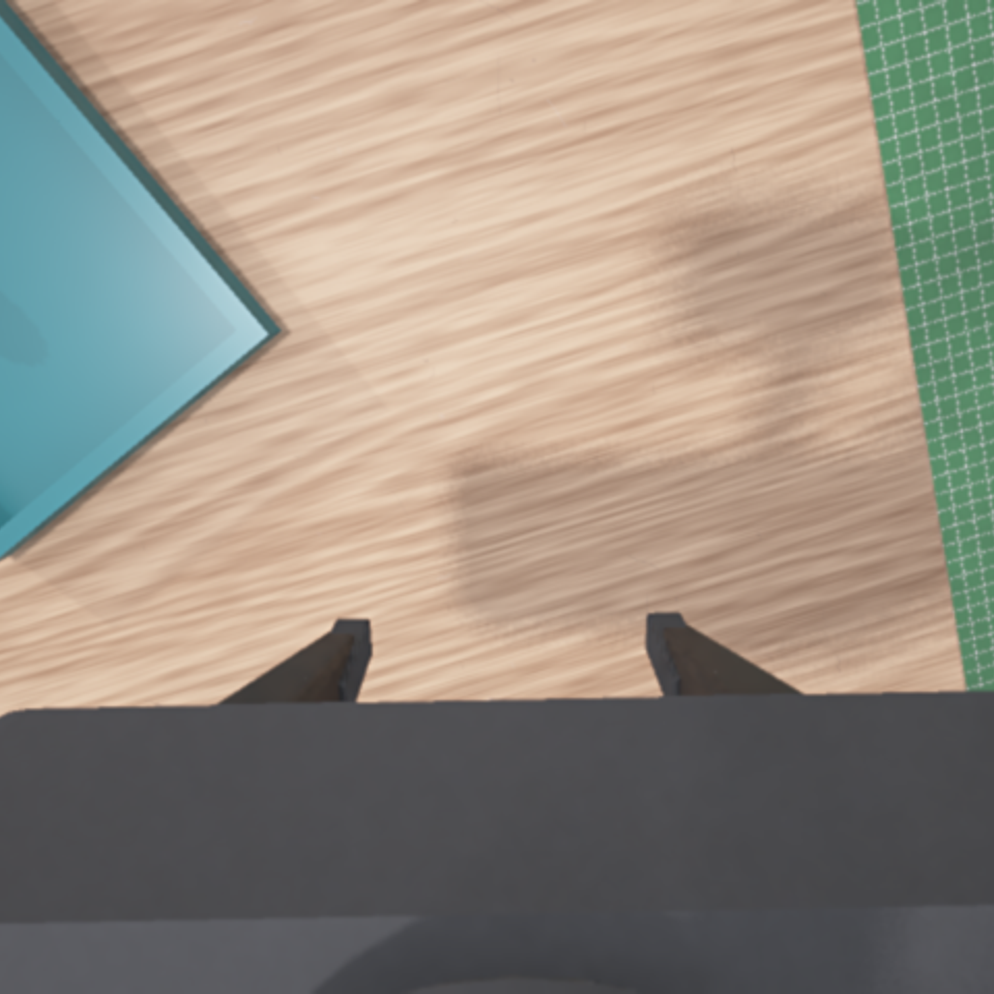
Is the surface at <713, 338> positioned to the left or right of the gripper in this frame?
It's right for the surface at <713, 338>.
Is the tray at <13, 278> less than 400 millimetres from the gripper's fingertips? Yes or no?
yes
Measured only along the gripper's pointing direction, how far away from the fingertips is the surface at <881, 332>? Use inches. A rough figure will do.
The surface at <881, 332> is 5 inches ahead.
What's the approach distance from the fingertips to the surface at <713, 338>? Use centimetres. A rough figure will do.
Approximately 13 centimetres.
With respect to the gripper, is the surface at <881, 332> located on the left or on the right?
The surface at <881, 332>? right.
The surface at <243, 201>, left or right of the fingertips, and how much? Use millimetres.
85 millimetres left or so.
